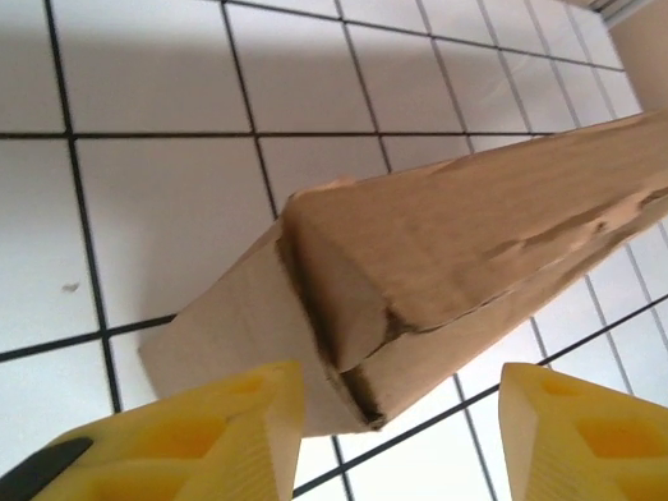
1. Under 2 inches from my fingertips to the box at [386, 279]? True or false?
true
